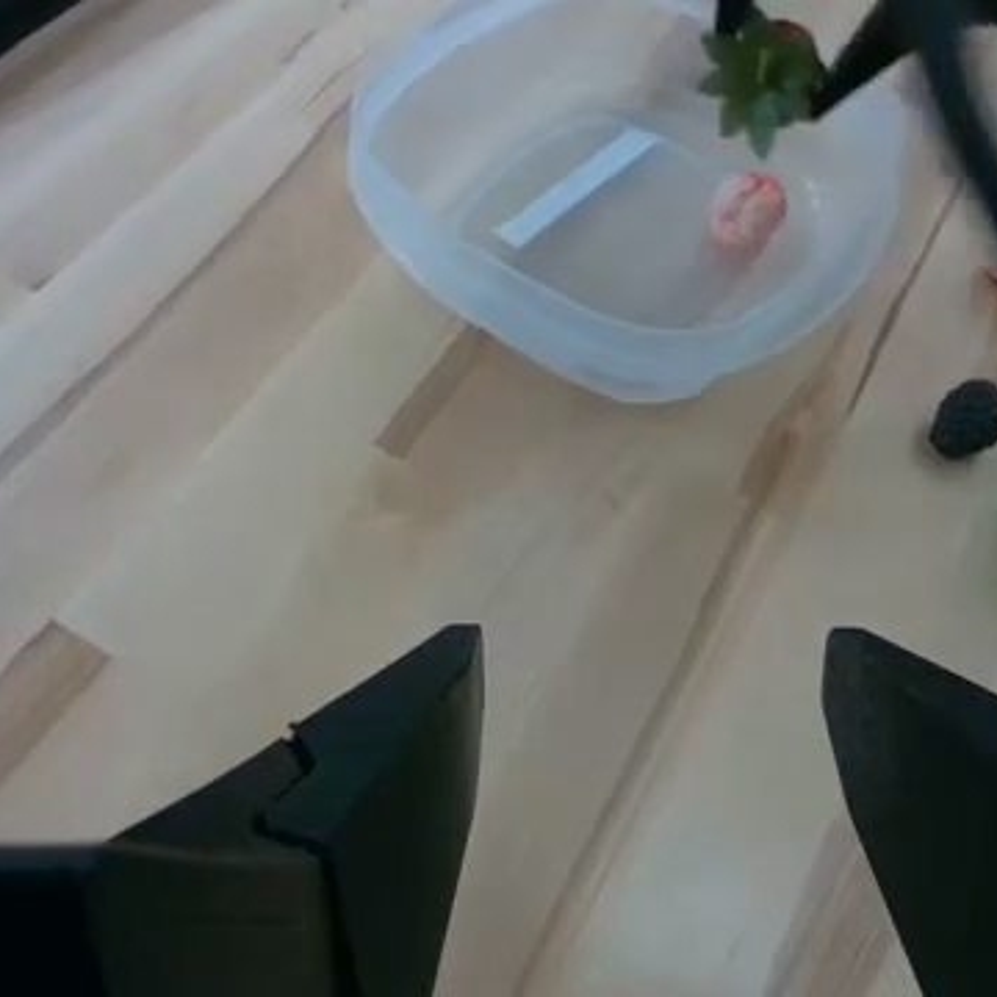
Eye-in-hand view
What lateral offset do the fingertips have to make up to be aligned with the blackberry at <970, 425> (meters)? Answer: Looks like 0.117 meters to the right.
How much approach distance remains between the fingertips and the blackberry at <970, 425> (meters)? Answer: I'd say 0.186 meters.
